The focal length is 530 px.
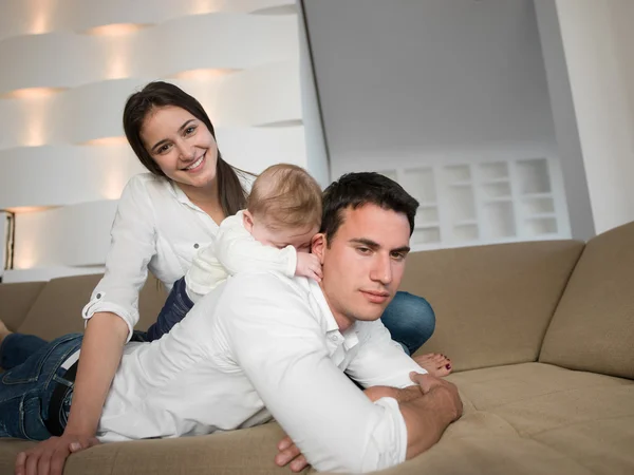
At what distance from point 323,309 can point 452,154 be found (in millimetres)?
4984

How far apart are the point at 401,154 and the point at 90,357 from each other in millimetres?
4910

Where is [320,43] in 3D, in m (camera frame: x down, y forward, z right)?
(-1.50, 4.12, 0.03)

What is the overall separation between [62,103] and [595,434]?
10.0ft

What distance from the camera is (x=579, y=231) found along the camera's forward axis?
2.76 metres

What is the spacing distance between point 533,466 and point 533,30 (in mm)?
4108

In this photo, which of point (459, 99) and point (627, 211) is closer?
point (627, 211)

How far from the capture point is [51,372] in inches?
42.4

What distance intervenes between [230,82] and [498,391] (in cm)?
220

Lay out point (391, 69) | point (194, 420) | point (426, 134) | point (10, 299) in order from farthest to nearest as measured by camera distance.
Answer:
point (426, 134)
point (391, 69)
point (10, 299)
point (194, 420)

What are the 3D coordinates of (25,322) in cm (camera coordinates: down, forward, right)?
(31, 195, -107)

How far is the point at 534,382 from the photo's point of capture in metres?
1.26

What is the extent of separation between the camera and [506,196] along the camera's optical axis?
18.7 ft

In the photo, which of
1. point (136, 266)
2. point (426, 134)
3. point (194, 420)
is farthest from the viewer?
point (426, 134)

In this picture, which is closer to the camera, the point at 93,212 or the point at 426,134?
the point at 93,212

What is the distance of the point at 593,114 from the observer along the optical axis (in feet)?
8.79

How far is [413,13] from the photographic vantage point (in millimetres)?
3887

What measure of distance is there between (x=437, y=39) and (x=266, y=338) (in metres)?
3.92

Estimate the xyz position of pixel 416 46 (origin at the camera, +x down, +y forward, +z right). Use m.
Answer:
(-1.52, 4.24, 0.79)

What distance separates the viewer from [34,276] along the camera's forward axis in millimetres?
2844

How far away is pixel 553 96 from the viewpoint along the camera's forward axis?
2.95m

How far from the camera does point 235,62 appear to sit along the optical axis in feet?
9.32

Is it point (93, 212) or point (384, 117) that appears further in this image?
point (384, 117)
